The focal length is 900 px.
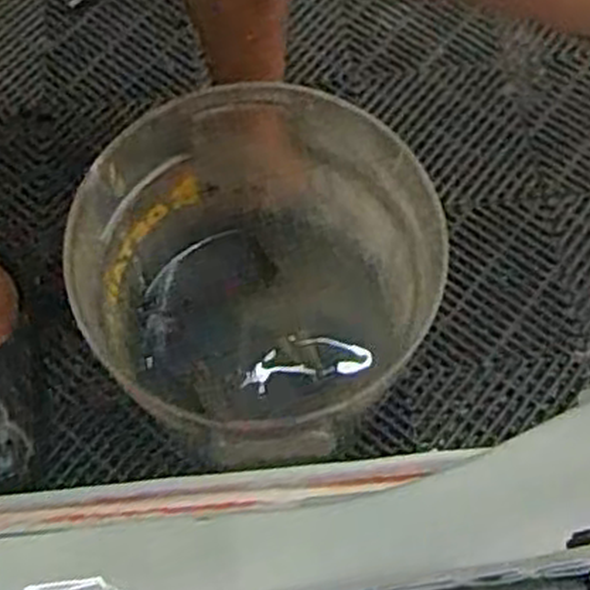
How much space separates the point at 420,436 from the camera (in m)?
0.95

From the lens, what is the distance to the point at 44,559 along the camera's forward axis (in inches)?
24.49

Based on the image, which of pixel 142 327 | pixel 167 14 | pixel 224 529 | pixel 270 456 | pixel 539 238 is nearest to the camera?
pixel 224 529

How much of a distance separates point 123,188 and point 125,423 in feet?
0.96

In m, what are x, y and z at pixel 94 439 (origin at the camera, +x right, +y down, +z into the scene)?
(-0.213, 0.153, 0.952)

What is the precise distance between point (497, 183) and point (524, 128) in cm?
9.1

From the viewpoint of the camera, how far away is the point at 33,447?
2.979 ft

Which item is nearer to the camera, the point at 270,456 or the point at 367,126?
the point at 270,456

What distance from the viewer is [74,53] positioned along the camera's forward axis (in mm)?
1151

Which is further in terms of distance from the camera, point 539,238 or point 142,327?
point 539,238

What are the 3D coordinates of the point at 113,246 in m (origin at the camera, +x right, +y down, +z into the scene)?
(-0.166, -0.044, 0.818)

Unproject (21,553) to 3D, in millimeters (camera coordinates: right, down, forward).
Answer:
(-190, 180, 624)

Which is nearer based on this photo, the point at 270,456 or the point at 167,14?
the point at 270,456

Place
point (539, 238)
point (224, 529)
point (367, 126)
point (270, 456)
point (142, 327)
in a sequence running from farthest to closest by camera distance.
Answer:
1. point (539, 238)
2. point (142, 327)
3. point (367, 126)
4. point (270, 456)
5. point (224, 529)

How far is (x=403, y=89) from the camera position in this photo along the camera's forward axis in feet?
3.73

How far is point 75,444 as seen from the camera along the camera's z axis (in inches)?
37.03

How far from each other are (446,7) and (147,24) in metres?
0.40

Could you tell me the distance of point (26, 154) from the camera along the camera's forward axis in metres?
1.08

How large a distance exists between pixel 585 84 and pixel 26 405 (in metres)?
0.78

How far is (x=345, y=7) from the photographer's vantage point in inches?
46.40

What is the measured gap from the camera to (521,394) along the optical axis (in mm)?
981

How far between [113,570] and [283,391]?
1.086 feet

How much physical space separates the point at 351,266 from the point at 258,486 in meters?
0.39
